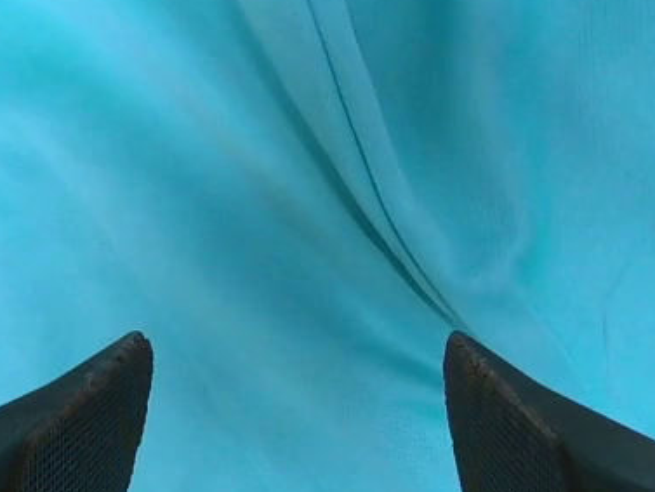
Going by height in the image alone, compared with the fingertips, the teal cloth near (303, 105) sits higher.
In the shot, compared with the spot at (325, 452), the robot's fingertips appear higher.
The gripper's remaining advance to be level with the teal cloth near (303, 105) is 0.08 m.
